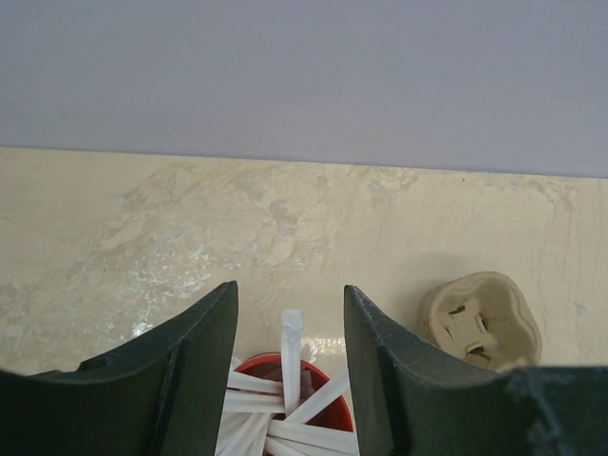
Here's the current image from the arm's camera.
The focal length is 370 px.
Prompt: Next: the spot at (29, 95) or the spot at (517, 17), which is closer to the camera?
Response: The spot at (517, 17)

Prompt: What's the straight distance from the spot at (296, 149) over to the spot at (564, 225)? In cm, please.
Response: 36.4 cm

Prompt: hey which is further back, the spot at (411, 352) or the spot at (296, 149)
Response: The spot at (296, 149)

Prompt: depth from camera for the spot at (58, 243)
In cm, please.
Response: 40.8 cm

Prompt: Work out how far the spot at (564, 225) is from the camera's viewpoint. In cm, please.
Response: 48.1 cm

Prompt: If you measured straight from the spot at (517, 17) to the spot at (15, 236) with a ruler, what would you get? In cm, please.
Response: 52.5 cm

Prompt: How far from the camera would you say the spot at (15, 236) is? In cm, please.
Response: 40.5 cm

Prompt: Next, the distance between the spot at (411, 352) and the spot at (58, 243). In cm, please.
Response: 44.6 cm

